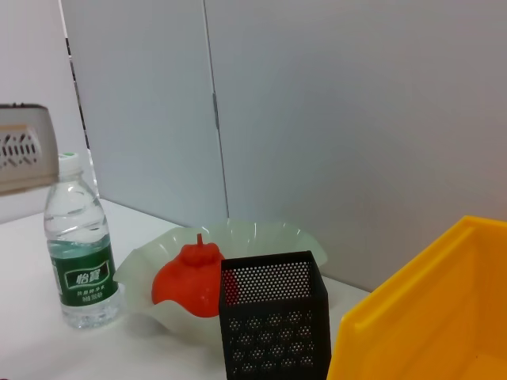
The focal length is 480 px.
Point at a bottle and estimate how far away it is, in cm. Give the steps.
Pixel: (79, 245)
Endpoints: (61, 155), (96, 326)
Span in the image = √((96 - 61)² + (326 - 155)²) = 175 px
Real span ≈ 17.7 cm
Distance from the camera = focal length × real span / span in the image = 480 × 17.7 / 175 = 48.5 cm
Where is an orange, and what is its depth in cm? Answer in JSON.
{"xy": [189, 276], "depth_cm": 47.3}
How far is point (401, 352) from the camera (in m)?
0.29
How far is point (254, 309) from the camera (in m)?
0.30
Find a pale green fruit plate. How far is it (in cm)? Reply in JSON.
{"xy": [142, 270], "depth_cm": 51.6}
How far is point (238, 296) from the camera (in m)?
0.37
